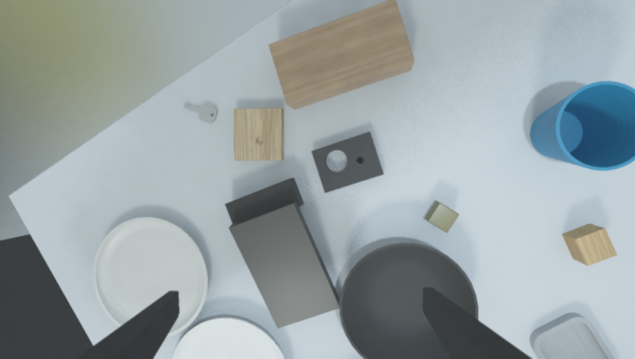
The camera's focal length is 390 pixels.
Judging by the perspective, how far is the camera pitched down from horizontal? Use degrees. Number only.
81
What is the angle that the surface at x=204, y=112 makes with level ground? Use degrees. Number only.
0
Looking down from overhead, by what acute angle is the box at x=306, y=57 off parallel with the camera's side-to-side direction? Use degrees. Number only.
17
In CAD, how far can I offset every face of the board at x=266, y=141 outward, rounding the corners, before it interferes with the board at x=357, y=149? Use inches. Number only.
1.4
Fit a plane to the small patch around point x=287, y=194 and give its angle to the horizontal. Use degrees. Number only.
0
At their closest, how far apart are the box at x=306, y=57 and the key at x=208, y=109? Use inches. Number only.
3.7
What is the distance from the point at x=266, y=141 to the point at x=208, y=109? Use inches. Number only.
3.4
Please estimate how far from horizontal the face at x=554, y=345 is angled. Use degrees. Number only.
0
